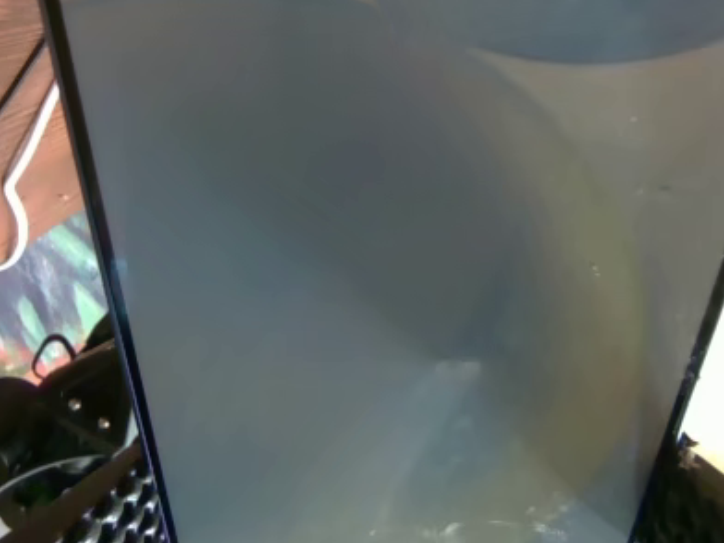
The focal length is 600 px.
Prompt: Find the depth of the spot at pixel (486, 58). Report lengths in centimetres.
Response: 6.3 centimetres

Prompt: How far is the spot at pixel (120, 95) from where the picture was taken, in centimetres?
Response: 6.5 centimetres

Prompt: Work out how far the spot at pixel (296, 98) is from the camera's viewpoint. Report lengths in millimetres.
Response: 65 millimetres

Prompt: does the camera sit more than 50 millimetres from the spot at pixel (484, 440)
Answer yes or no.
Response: yes

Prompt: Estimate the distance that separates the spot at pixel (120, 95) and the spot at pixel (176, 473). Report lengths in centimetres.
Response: 5.2 centimetres

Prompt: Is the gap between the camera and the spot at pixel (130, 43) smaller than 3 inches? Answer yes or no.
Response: yes

